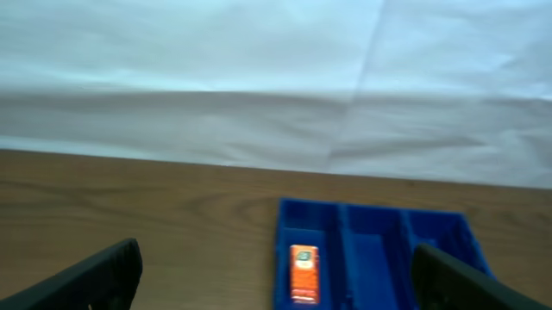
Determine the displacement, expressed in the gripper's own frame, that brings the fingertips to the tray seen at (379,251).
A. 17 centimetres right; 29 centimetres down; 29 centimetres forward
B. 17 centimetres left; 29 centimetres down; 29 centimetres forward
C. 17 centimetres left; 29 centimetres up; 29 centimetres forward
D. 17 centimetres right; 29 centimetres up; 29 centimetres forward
A
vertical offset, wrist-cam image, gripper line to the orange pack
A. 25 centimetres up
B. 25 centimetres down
B
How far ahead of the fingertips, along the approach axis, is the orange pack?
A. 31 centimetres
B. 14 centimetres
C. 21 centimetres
C
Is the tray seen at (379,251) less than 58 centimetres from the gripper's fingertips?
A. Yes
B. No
A
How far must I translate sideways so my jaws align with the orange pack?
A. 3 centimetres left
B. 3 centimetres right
B
